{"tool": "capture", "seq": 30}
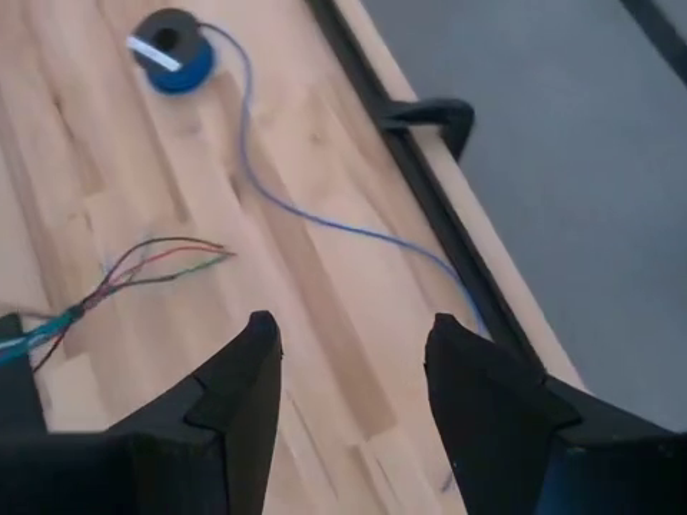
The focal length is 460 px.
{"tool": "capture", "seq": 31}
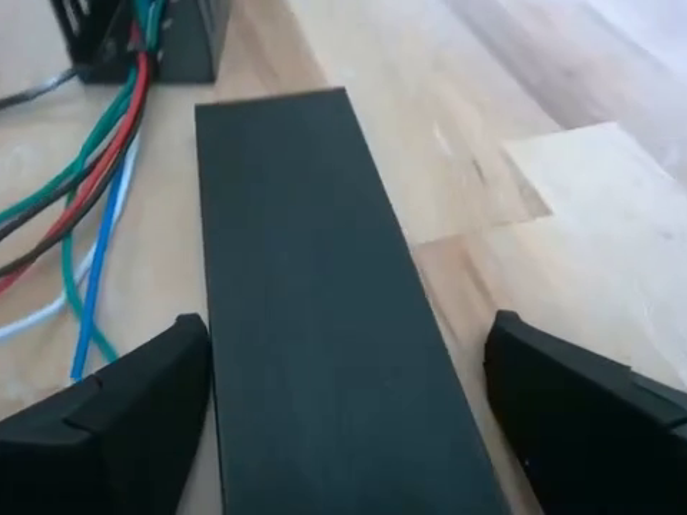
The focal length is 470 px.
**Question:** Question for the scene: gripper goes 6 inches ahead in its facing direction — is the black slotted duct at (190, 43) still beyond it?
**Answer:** Nope

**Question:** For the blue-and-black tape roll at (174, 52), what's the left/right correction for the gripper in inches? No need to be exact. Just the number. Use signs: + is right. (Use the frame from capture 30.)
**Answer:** -5

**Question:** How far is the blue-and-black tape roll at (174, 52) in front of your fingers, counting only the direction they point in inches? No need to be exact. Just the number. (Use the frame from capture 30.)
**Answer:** 14

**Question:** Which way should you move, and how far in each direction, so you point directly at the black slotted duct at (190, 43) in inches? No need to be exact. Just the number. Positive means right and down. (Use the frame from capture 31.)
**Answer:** (-2, -3)

